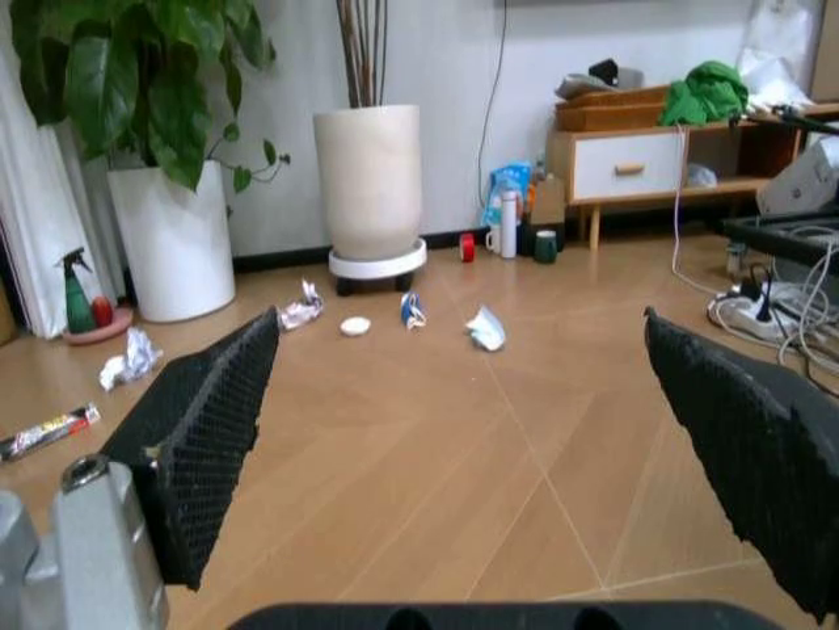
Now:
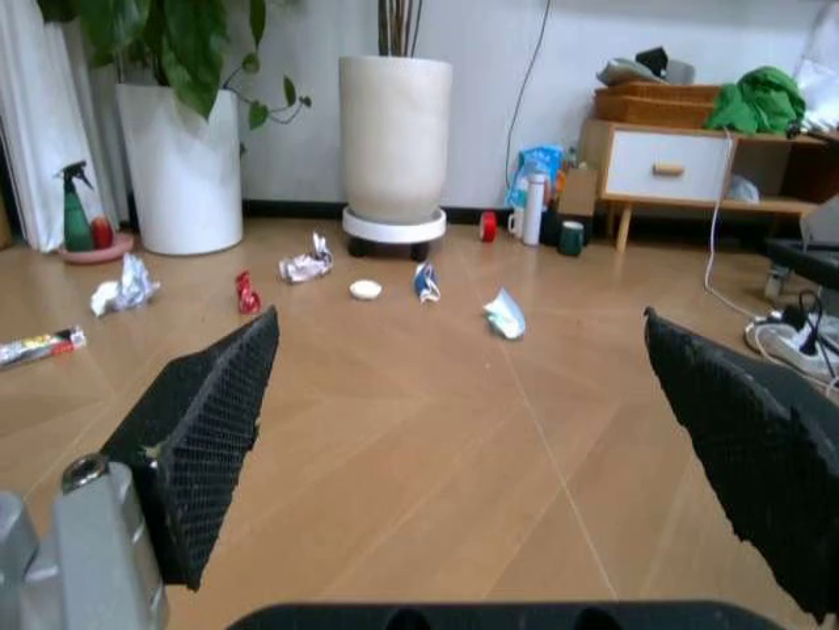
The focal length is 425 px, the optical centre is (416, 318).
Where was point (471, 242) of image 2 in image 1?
[452, 264]
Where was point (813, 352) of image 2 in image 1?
[768, 318]
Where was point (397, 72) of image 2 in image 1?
[368, 121]
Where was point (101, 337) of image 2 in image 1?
[112, 410]
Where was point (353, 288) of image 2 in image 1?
[343, 326]
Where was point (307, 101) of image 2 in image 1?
[286, 159]
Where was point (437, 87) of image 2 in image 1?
[406, 128]
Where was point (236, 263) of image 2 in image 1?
[231, 319]
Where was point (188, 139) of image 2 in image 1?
[178, 211]
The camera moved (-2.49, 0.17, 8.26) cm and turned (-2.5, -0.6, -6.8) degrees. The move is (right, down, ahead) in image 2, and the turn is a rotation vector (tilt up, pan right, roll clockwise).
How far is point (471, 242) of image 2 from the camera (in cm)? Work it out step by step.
In image 1: (452, 264)
Lens distortion: small, but non-square pixels can throw off triangulation
Depth ≈ 177.7 cm
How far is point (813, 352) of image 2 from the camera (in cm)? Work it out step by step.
In image 1: (768, 318)
Lens distortion: small
Corrected for the turn = (768, 318) rotated by (2.5, 0.6, 6.8) degrees = (774, 342)
Disparity in x = 774 − 813 = -39 px
Pixels from centre = 774 − 416 = 358 px
Depth = (focal length × move right − pixels from centre × move ahead) ÷ disparity = (425 × (-2.49) − 358 × 8.26) ÷ (-39) = (-1058.25 − 2957.08) ÷ (-39) = -4015.33 ÷ (-39) = 103.0 cm
